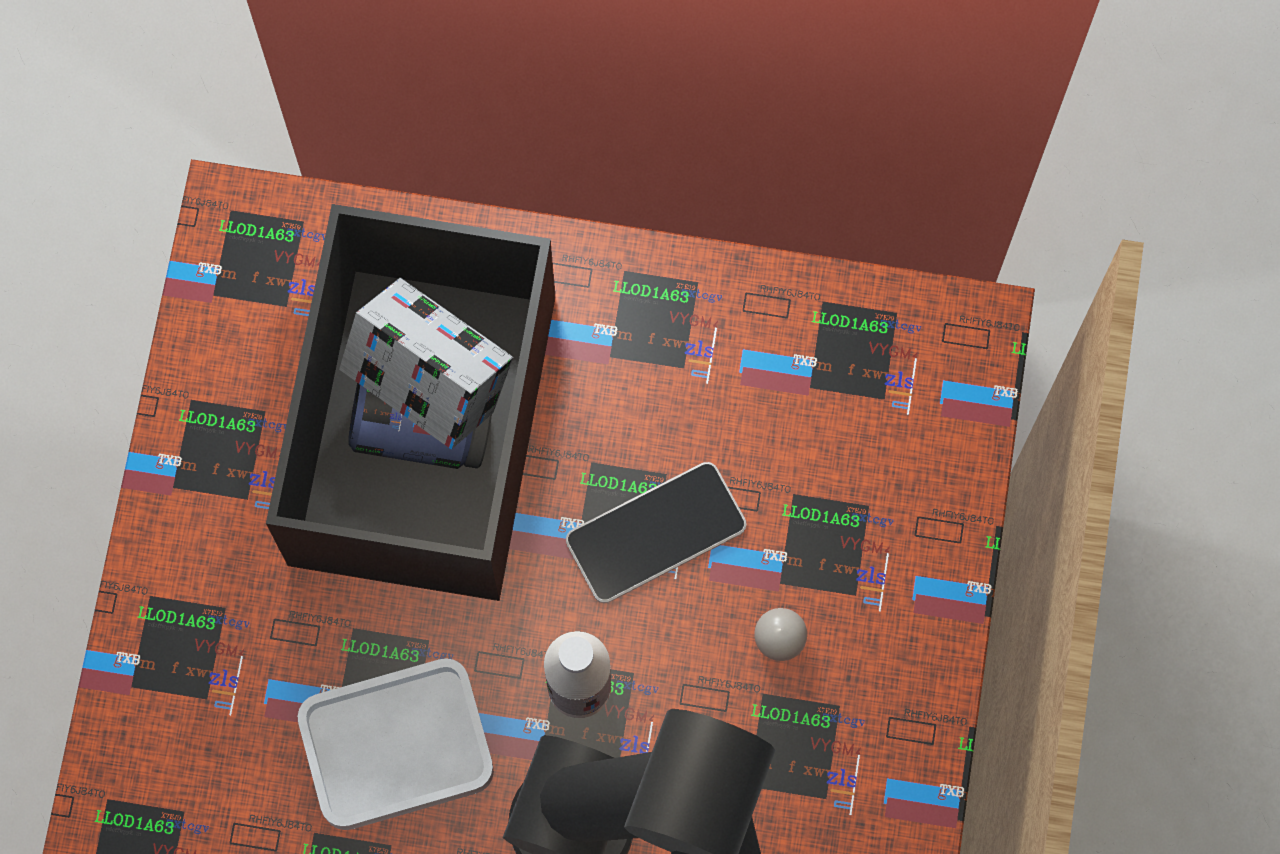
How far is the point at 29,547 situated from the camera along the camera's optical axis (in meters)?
3.60

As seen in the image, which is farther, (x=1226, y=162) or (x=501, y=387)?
(x=1226, y=162)

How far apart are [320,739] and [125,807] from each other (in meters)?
0.19

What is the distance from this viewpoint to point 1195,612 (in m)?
3.58

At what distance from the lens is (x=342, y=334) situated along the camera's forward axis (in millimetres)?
2844

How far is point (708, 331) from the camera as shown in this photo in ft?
9.35

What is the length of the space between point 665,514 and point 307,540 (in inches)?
13.56

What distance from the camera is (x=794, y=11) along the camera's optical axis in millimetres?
2904

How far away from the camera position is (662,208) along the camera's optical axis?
3512 millimetres

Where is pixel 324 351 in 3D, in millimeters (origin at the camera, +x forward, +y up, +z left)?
(2750, 69, 289)

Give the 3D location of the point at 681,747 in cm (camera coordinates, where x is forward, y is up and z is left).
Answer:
(220.9, -23.6, -3.1)

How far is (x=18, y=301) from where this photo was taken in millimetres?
3687

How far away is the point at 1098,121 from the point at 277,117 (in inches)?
40.33

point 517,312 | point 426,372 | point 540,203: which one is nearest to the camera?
point 426,372

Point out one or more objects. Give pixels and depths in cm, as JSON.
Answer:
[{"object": "tray", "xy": [395, 744], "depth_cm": 274.3}, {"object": "box", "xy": [425, 363], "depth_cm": 265.7}]

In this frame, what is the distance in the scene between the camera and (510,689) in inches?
108.66

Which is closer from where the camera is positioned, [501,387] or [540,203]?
[501,387]

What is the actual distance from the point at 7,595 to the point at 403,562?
105.6cm
